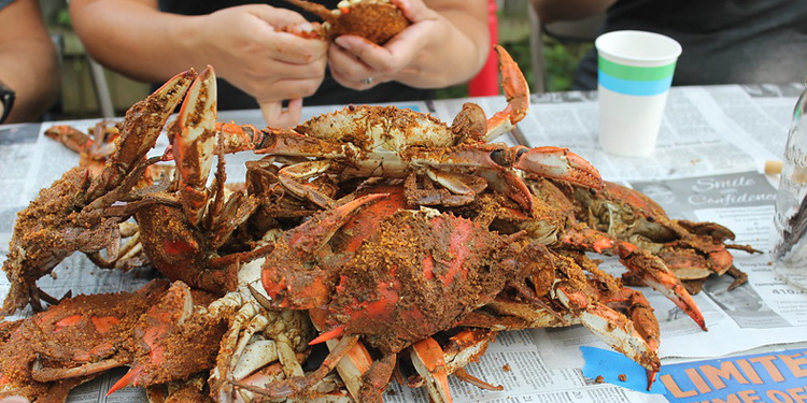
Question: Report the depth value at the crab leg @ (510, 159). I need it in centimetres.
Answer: about 64.9 cm

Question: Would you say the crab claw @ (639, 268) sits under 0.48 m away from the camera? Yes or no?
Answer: no

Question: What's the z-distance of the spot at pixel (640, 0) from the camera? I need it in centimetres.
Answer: about 115.8 cm

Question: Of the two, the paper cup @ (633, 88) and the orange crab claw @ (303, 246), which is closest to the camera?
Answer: the orange crab claw

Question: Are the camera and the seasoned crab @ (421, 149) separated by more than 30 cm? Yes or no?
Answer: yes

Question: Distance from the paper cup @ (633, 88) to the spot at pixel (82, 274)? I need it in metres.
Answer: about 0.528 m

